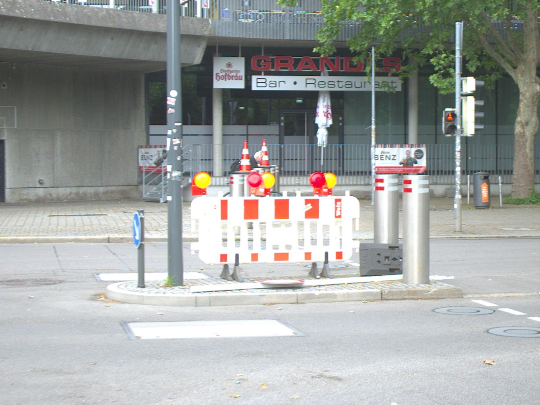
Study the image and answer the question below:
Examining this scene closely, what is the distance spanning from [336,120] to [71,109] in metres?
9.57

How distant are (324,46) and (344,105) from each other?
2.28m

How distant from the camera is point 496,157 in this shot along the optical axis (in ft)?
150

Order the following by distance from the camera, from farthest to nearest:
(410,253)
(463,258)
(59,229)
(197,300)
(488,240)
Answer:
(59,229) → (488,240) → (463,258) → (410,253) → (197,300)

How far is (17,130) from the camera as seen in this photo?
39140 mm

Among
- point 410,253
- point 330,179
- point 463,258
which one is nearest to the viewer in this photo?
point 410,253

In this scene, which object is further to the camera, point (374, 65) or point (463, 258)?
point (374, 65)

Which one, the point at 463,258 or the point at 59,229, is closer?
the point at 463,258

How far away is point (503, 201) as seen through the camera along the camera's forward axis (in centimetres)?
3762

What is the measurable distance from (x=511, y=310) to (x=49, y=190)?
29.3 metres

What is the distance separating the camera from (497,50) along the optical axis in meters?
34.9

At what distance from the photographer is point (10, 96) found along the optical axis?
1535 inches

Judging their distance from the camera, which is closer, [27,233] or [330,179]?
[27,233]

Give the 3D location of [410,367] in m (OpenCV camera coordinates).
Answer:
(1.12, 1.31, 9.26)

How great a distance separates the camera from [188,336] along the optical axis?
10.8m

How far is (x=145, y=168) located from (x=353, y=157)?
807 centimetres

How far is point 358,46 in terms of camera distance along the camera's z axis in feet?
140

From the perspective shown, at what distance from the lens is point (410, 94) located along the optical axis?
1785 inches

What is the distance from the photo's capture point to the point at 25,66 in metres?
39.3

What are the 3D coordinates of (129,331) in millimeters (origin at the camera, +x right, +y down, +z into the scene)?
(-1335, 1221, 10991)

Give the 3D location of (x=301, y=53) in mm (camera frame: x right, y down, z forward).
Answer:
(1175, -5427, 42433)

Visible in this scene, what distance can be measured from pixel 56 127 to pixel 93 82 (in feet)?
7.36

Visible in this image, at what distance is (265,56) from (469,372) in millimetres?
32816
